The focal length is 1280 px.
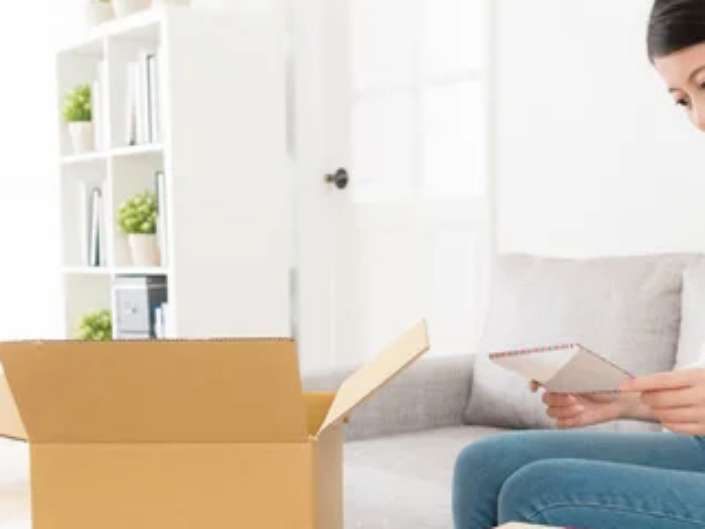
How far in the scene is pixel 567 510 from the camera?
1451 millimetres

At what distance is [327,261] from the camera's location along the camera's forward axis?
405 centimetres

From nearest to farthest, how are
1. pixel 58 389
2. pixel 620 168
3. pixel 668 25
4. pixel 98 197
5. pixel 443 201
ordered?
pixel 58 389
pixel 668 25
pixel 620 168
pixel 443 201
pixel 98 197

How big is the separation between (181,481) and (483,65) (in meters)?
2.33

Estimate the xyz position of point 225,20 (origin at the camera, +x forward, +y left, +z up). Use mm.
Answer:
(3864, 377, 723)

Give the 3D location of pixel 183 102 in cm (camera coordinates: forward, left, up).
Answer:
(378, 49, 47)

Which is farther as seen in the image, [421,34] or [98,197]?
[98,197]

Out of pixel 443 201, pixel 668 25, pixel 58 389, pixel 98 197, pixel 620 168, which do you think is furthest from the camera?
pixel 98 197

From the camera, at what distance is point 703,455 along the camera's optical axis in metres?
1.70

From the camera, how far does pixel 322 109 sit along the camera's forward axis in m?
4.05

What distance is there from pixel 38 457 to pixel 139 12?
295 centimetres

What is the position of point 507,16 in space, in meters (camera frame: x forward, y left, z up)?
(3.25, -0.39, 0.62)

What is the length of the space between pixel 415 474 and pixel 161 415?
1054 millimetres

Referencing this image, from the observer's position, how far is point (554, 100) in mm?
3118

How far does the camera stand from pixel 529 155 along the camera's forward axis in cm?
320

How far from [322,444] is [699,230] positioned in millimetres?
1664

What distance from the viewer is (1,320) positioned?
4428 millimetres

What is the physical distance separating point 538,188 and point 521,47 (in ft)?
1.16

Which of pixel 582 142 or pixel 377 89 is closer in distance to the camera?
pixel 582 142

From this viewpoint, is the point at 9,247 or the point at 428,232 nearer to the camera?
the point at 428,232

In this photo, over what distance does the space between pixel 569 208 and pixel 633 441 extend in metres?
1.45

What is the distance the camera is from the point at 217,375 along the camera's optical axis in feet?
3.74

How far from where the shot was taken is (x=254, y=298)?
155 inches
